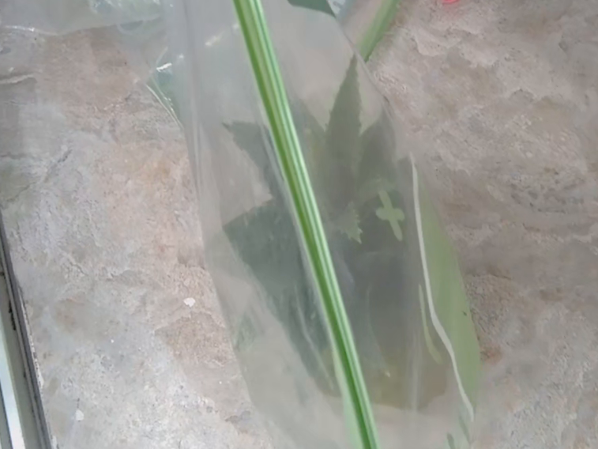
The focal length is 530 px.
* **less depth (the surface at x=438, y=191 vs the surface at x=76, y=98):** surface at x=438, y=191
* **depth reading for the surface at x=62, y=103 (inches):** 22.5
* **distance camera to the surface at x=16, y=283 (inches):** 19.8
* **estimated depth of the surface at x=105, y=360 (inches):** 17.8
